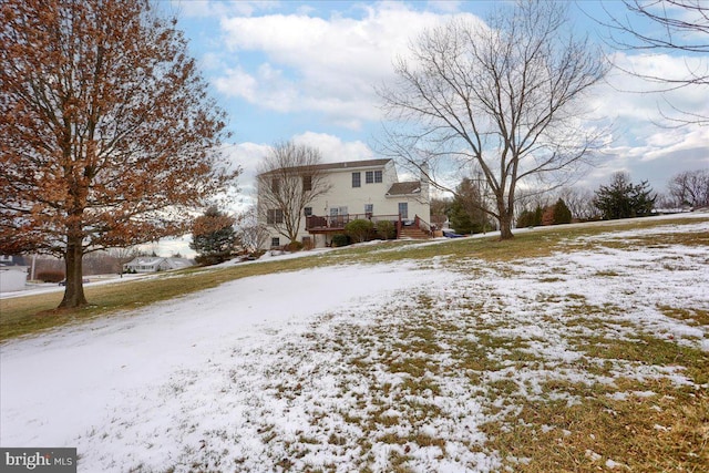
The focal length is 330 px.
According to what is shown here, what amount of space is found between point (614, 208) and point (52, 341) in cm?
3467

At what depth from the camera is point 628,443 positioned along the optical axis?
8.12 ft

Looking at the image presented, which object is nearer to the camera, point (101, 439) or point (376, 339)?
point (101, 439)

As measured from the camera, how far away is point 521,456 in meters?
2.50

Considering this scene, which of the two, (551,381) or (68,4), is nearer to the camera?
(551,381)

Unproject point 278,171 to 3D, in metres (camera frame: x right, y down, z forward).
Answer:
(-6.55, -5.64, 28.62)

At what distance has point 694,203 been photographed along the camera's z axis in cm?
4916

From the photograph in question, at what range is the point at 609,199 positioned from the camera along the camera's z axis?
89.5 ft

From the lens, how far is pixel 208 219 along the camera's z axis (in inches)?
419

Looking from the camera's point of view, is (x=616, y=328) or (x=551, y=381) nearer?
(x=551, y=381)

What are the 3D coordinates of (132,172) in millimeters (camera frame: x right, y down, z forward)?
(-5681, -1644, 8484)

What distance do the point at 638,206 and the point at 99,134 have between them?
34.5m

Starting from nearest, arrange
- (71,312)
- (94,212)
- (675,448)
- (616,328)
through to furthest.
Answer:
1. (675,448)
2. (616,328)
3. (94,212)
4. (71,312)

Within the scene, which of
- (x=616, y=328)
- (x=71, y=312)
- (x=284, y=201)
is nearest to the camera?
(x=616, y=328)

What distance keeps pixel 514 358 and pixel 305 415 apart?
8.22 ft

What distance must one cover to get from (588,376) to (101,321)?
965 centimetres

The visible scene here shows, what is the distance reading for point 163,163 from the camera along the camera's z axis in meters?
9.07

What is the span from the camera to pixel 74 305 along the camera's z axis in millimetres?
10086

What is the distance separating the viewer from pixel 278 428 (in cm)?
317

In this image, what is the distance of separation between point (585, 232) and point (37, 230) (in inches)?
737

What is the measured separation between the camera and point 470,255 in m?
12.0

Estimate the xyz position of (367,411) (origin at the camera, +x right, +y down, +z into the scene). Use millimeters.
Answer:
(126, 1730, 3279)

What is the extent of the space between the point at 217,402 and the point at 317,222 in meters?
24.3
